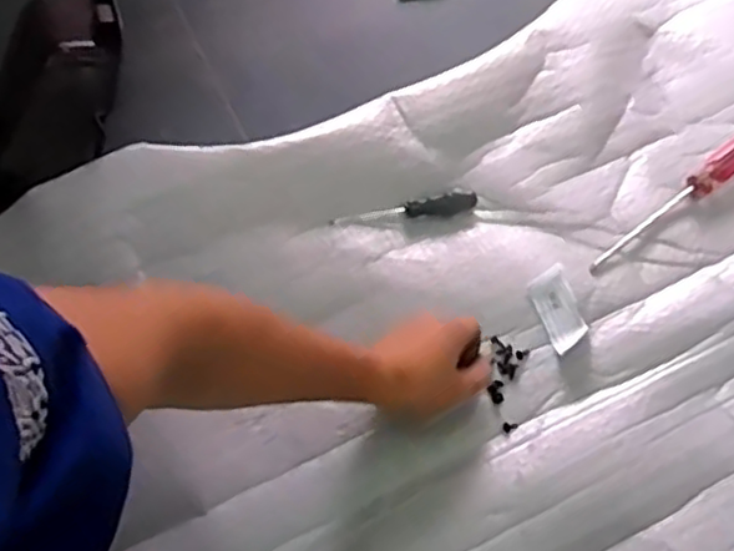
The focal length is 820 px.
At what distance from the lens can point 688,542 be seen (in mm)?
656

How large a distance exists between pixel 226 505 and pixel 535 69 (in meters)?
0.53

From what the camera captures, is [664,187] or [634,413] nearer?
[634,413]

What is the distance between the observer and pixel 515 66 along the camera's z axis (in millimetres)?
842

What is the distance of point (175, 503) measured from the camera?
66.1 centimetres

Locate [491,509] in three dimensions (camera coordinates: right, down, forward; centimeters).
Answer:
(10.0, 18.8, 65.7)

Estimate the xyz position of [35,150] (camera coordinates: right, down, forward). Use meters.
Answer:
(-0.307, -0.116, 0.749)

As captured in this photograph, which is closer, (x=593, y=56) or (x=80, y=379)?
(x=80, y=379)

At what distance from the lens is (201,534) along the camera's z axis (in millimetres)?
656

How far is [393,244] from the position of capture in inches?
30.19

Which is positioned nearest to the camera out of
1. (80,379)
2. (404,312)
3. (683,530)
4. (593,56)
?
(80,379)

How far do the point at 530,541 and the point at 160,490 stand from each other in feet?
0.99

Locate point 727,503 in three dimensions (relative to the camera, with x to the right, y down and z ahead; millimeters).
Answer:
(294, 186, 672)

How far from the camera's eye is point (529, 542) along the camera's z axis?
65.1 cm

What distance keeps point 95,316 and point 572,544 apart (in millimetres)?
436

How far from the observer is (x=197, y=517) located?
65.9 centimetres

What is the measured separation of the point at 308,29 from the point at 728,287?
1.672 feet

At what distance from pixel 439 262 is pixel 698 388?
251mm

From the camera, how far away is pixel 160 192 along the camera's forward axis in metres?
0.75

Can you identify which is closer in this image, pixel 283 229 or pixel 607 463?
pixel 607 463

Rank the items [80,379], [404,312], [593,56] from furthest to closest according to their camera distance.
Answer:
1. [593,56]
2. [404,312]
3. [80,379]

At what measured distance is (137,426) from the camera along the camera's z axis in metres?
0.66

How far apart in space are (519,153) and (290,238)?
0.807 ft
